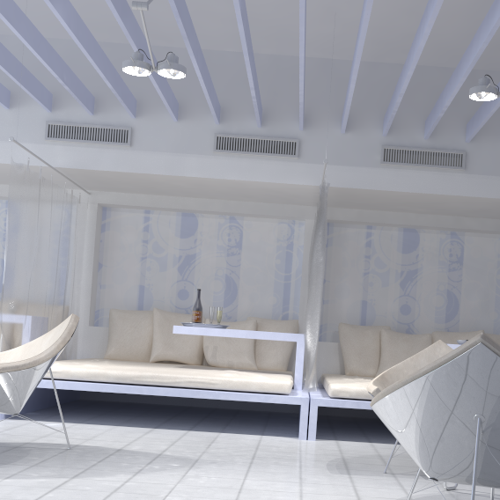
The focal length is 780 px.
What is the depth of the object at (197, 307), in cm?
650.4
